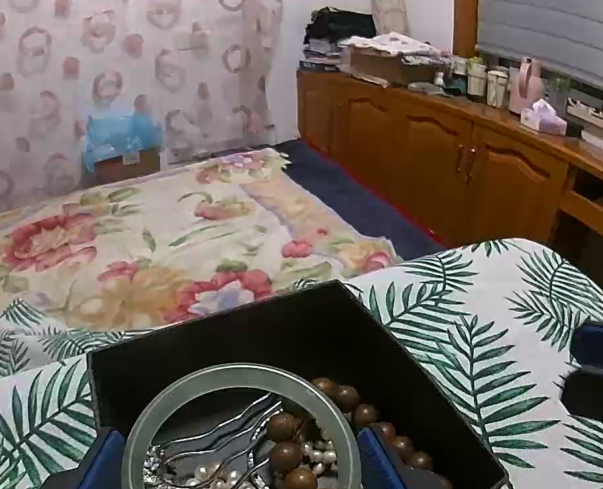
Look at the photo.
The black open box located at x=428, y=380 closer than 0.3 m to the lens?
Yep
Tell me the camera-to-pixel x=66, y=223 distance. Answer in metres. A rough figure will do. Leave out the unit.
1.0
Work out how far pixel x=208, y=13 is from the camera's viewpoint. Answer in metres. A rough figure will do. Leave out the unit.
1.7
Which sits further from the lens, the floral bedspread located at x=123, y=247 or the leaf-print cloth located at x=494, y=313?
floral bedspread
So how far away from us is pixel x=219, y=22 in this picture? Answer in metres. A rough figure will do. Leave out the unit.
1.8
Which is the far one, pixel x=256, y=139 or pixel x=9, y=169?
pixel x=256, y=139
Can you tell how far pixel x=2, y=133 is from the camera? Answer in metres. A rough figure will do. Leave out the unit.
1.4
